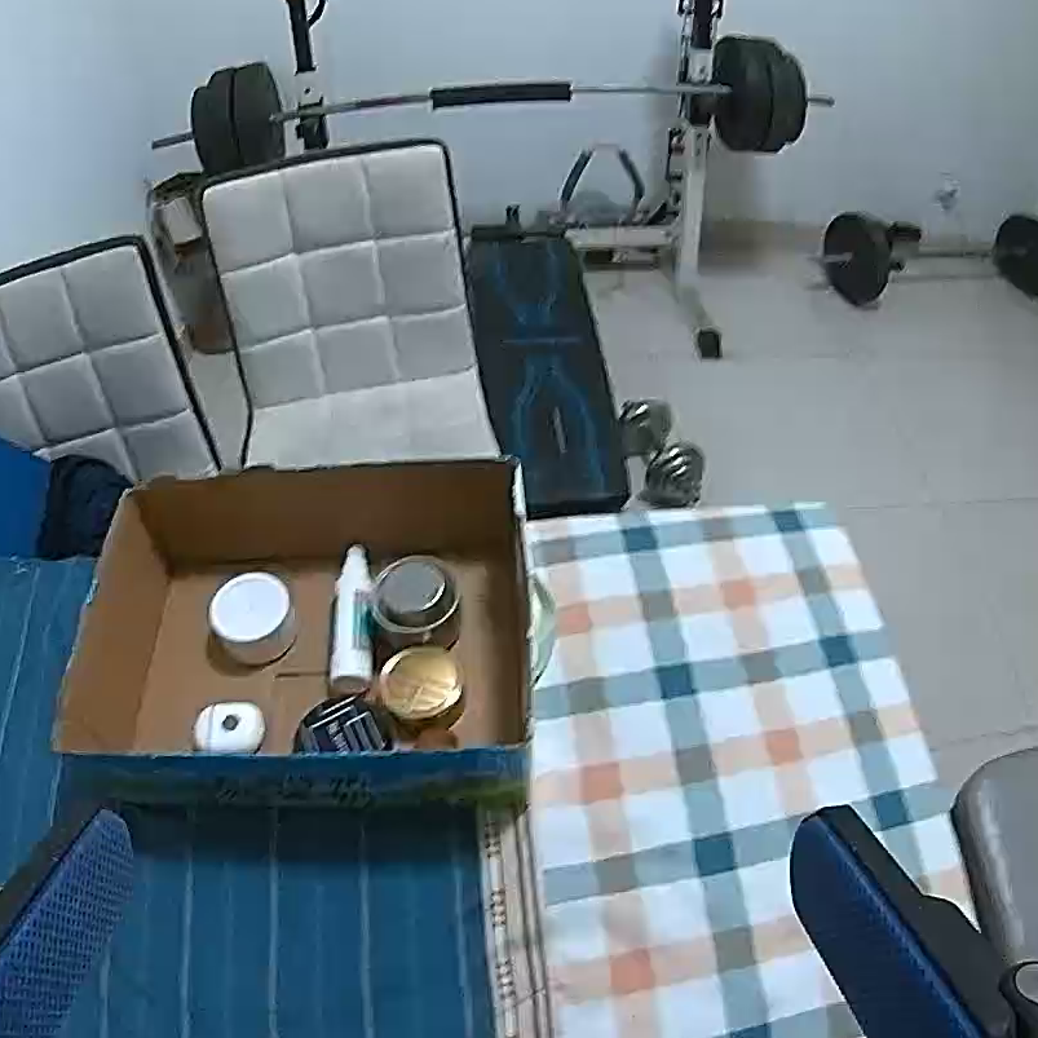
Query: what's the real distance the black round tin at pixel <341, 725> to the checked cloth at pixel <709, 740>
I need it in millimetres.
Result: 273 mm
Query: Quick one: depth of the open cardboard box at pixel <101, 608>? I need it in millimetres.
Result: 576 mm
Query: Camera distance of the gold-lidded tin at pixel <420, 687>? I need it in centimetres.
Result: 58 cm
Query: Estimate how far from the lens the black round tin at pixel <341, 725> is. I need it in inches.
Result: 22 in
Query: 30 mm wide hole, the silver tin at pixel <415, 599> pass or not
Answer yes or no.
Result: no
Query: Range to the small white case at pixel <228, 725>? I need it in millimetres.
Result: 578 mm
